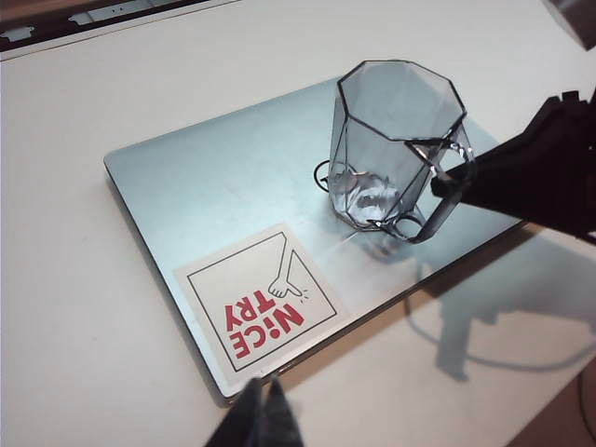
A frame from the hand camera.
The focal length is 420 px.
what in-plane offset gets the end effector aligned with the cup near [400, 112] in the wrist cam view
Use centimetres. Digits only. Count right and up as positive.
[7.4, 0.4]
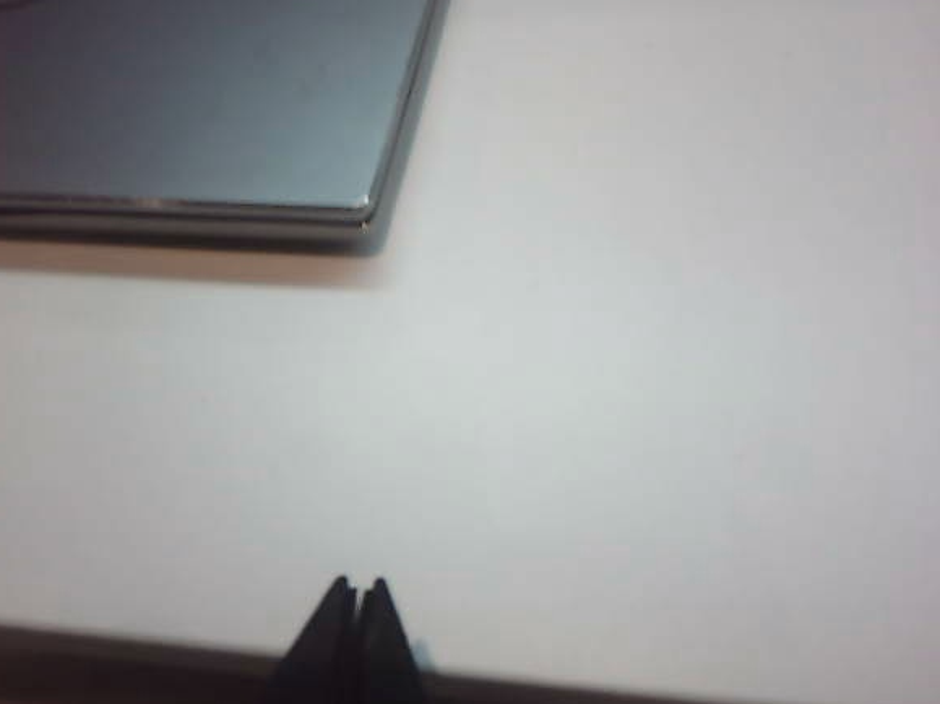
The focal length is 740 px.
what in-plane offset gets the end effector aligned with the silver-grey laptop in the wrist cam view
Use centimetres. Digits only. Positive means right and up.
[-7.0, 2.4]
